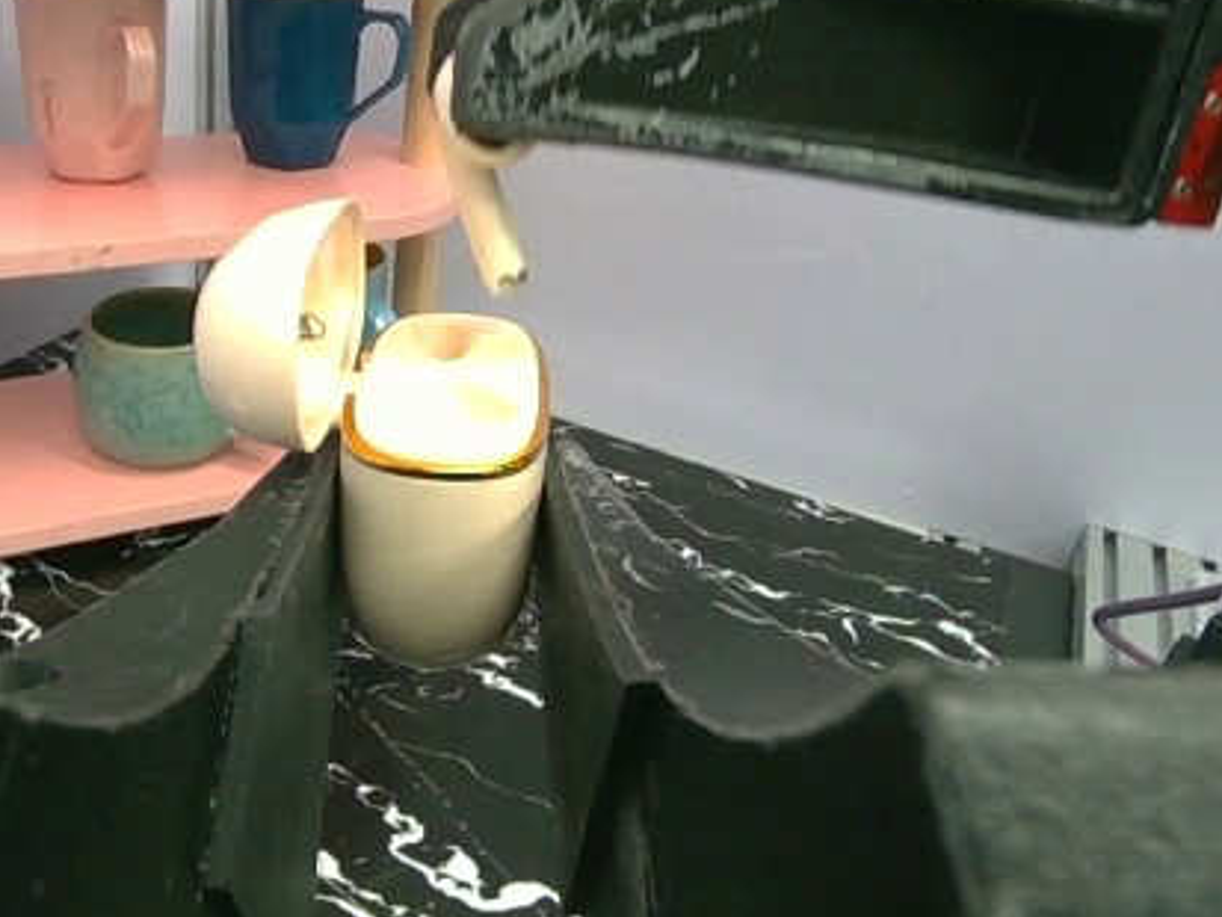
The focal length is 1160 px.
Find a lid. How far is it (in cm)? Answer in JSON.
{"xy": [279, 309], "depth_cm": 11.9}
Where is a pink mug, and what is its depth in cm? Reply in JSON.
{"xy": [87, 22], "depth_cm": 61.4}
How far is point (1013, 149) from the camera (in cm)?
14.2
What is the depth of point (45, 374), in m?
0.849
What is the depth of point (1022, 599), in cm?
71.2
